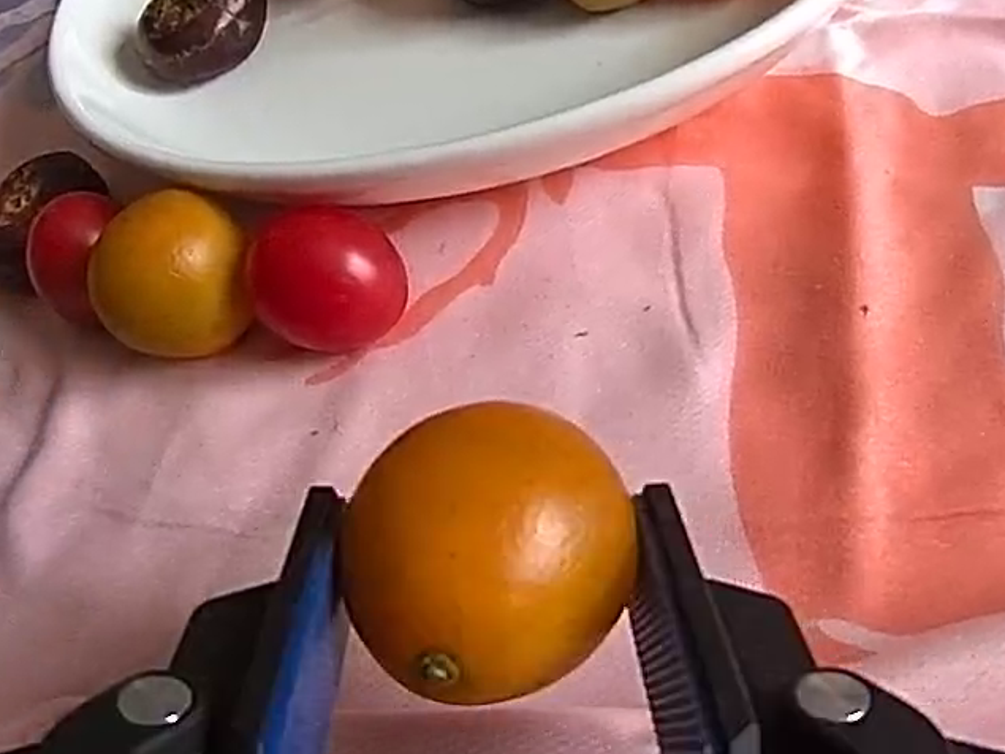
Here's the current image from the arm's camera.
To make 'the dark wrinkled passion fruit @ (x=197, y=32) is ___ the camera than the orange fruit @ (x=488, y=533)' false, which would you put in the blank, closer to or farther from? Closer to
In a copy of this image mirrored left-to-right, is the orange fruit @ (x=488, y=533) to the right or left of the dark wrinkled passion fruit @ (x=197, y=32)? Left
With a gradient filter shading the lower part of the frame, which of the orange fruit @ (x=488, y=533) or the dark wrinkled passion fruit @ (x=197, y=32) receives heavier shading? The orange fruit
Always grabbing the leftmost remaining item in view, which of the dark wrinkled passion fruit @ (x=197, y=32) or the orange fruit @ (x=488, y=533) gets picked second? The orange fruit
